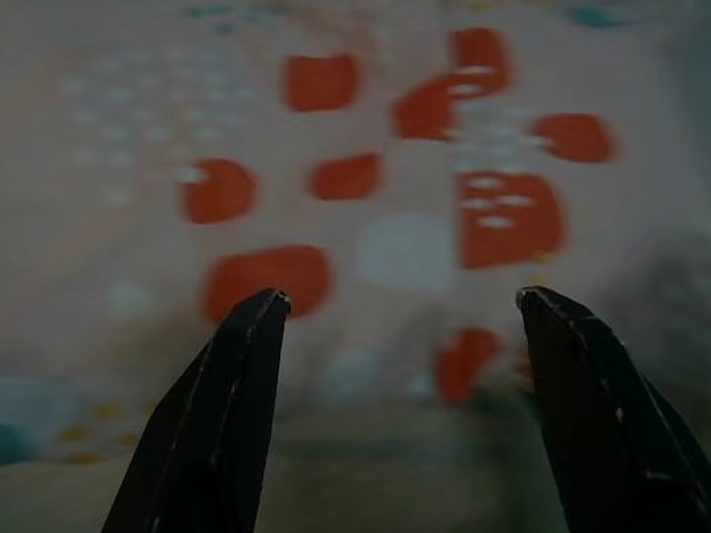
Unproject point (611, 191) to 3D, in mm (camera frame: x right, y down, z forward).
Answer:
(167, -49, 345)

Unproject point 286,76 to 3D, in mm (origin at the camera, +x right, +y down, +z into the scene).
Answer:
(-48, -132, 369)

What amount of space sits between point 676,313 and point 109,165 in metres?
0.370

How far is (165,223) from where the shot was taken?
1.003ft

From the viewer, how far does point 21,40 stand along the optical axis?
0.337 m

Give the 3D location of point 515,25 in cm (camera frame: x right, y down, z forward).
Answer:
(11.7, -17.6, 38.3)

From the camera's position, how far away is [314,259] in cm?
30.3

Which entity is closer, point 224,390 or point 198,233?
point 224,390

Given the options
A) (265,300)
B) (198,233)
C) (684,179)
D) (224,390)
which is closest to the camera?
(224,390)

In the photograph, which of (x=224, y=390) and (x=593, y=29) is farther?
(x=593, y=29)

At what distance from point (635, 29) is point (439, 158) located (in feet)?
0.749

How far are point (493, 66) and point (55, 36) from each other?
290 millimetres

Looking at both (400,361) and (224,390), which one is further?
(400,361)

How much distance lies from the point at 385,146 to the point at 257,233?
9.1 cm

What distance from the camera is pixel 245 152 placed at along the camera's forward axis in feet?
1.071

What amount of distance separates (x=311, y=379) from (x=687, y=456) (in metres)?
0.259

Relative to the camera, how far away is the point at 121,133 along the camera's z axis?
1.057 ft

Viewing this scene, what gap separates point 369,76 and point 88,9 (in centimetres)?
19.8

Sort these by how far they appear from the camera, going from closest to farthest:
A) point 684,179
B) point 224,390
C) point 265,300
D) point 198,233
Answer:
1. point 224,390
2. point 265,300
3. point 198,233
4. point 684,179

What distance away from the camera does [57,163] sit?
30.9 cm

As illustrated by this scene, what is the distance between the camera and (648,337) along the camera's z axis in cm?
35.2

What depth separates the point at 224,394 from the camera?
0.255 ft

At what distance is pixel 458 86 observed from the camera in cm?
35.8
